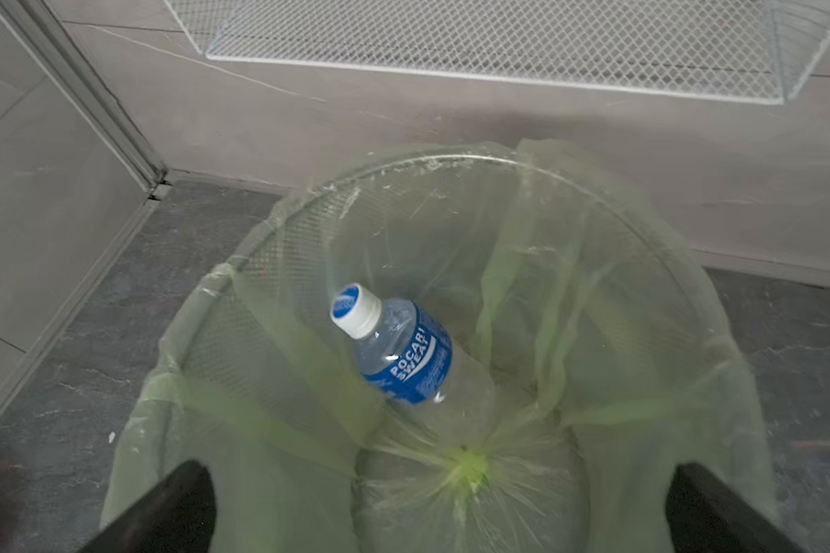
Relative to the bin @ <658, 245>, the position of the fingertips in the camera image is lower.
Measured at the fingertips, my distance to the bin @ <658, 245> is 18 centimetres.
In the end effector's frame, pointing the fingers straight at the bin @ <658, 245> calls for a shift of 11 centimetres to the right and 3 centimetres down.
